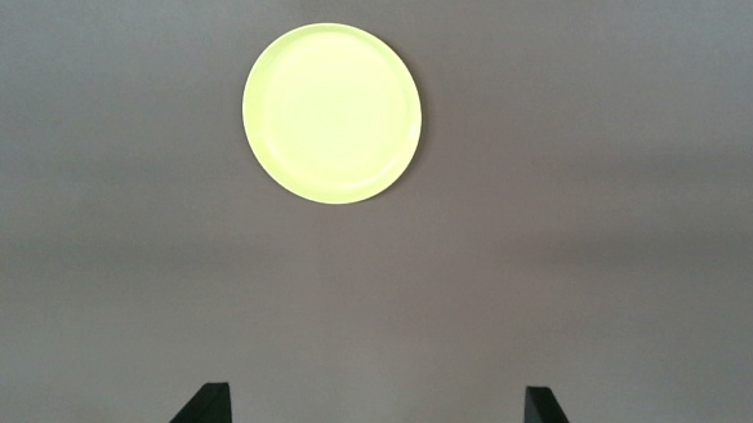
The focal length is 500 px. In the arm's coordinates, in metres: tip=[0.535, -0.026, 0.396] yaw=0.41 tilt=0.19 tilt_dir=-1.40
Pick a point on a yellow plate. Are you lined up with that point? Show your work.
Yellow plate: at (330, 96)
Going straight down, the gripper lands at: (418, 164)
Offset right in the picture: about -0.091 m
Offset up in the picture: about 0.073 m
Picture right, in the arm's axes = (cos(yaw), sin(yaw)) = (cos(0.41), sin(0.41)) = (0.917, 0.399)
Picture up, in the arm's axes = (-sin(yaw), cos(yaw)) = (-0.399, 0.917)
Move = offset right * picture right + offset up * picture up = -0.091 * (0.917, 0.399) + 0.073 * (-0.399, 0.917) = (-0.113, 0.031) m
Target = tip + move = (0.535, -0.026) + (-0.113, 0.031) = (0.422, 0.005) m
Distance to move = sqrt((-0.113)^2 + 0.031^2) = 0.117 m
Lined up (within 0.02 m)? 0.117 >= 0.02, so no
